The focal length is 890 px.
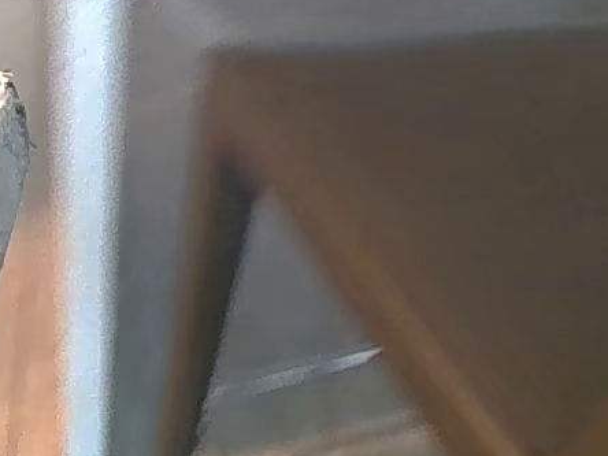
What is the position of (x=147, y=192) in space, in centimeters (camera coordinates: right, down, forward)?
(-24.1, -5.6, 137.3)

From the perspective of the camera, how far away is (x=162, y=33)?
174.8cm

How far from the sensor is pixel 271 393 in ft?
3.67

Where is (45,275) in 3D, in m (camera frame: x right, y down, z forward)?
(-0.346, 0.063, 1.202)

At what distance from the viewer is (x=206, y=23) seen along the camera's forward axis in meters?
1.80

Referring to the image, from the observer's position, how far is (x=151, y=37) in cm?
173.4

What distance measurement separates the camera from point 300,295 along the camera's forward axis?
1.26m

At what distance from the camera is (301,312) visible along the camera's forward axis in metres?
1.23

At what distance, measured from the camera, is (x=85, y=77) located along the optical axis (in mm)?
610

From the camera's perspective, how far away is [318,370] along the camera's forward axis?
3.800 ft

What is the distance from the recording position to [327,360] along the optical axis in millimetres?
1173
